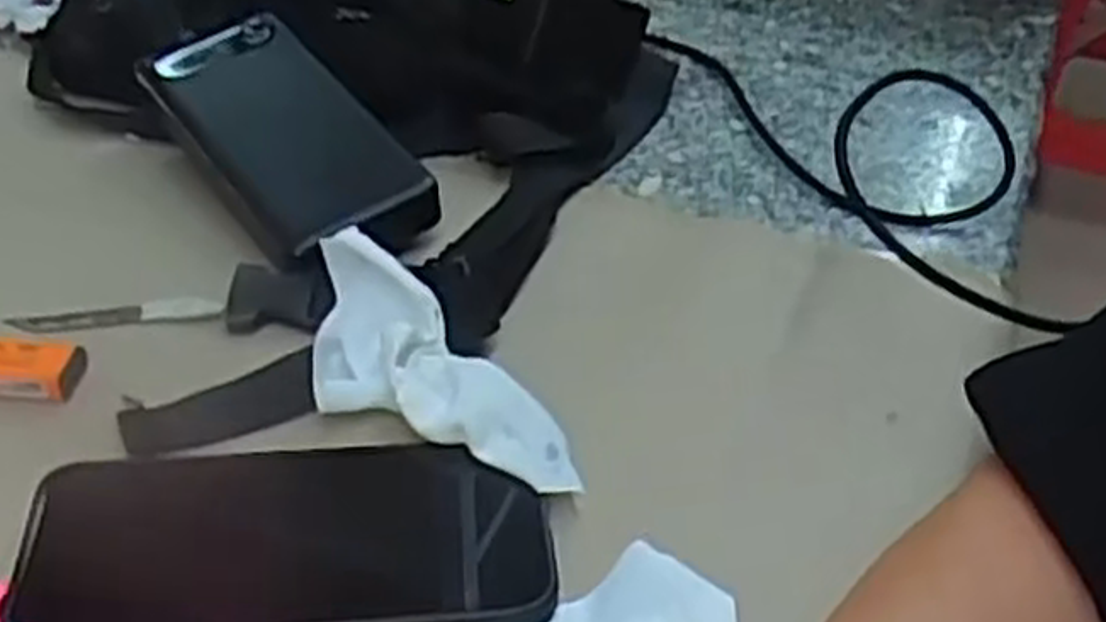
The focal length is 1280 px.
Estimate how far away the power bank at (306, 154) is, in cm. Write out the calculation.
Edges: (227, 28), (399, 250)
True span ≈ 12.8 cm
Apparent span = √((399 - 227)² + (250 - 28)²) = 281 px
Depth = focal length · true span / apparent span = 1280 · 12.8 / 281 = 58.3 cm
